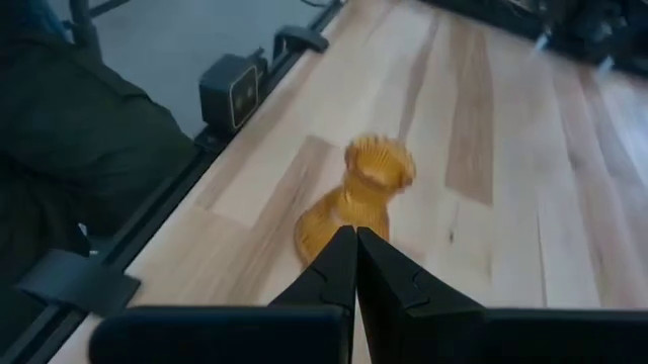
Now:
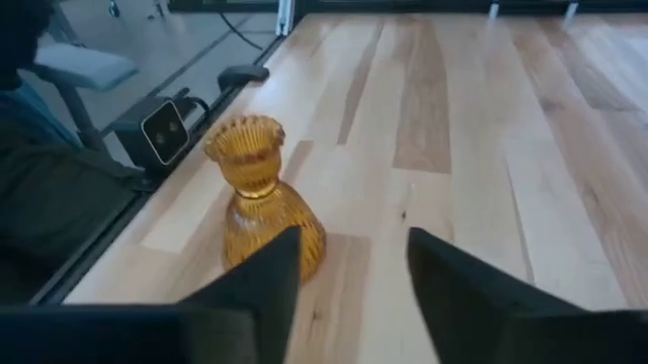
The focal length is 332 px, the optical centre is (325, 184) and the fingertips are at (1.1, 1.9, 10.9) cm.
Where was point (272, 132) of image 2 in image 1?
[404, 169]
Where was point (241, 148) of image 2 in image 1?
[371, 167]
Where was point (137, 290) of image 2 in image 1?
[212, 256]
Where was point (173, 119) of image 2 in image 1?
[251, 84]
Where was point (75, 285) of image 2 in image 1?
[149, 239]
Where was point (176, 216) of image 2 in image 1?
[245, 186]
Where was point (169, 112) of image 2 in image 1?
[250, 77]
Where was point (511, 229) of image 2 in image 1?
[536, 273]
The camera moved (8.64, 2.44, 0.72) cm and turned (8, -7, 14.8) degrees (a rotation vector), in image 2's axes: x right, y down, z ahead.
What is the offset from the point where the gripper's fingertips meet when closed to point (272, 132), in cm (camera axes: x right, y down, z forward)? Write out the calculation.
In image 1: (404, 169)
Lens distortion: small
Without the rotation = (404, 169) rotated by (-8, 7, -14.8) degrees = (447, 189)
Parallax in x = 447 − 272 = 175 px
Pixels from centre = 447 − 325 = 122 px
Depth = (focal length × move right − pixels from centre × move ahead) ÷ parallax = (332 × 8.64 − 122 × 0.72) ÷ 175 = (2868.48 − 87.84) ÷ 175 = 2780.64 ÷ 175 = 15.9 cm
Right of the camera = (x − centre x) × depth ÷ focal length = (272 − 325) × 15.9 ÷ 332 = -2.5 cm
Down from the camera = (y − centre y) × depth ÷ focal length = (132 − 184) × 15.9 ÷ 332 = -2.5 cm
From the fingertips = (right, down, depth) − fingertips = (-2.5, -2.5, 15.9) − (1.1, 1.9, 10.9) = (-3.6, -4.4, 5.0) cm
If I closed now, would that point be between the fingertips? no
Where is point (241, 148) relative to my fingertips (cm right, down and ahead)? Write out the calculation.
In image 1: (371, 167)
Lens distortion: small
Without the rotation = (371, 167) rotated by (-8, 7, -14.8) degrees = (413, 196)
Parallax in x = 413 − 241 = 172 px
Pixels from centre = 413 − 325 = 88 px
Depth = (focal length × move right − pixels from centre × move ahead) ÷ parallax = (332 × 8.64 − 88 × 0.72) ÷ 172 = (2868.48 − 63.36) ÷ 172 = 2805.12 ÷ 172 = 16.3 cm
Right of the camera = (x − centre x) × depth ÷ focal length = (241 − 325) × 16.3 ÷ 332 = -4.1 cm
Down from the camera = (y − centre y) × depth ÷ focal length = (148 − 184) × 16.3 ÷ 332 = -1.8 cm
From the fingertips = (right, down, depth) − fingertips = (-4.1, -1.8, 16.3) − (1.1, 1.9, 10.9) = (-5.2, -3.7, 5.4) cm
If I closed now, would that point be between the fingertips? no
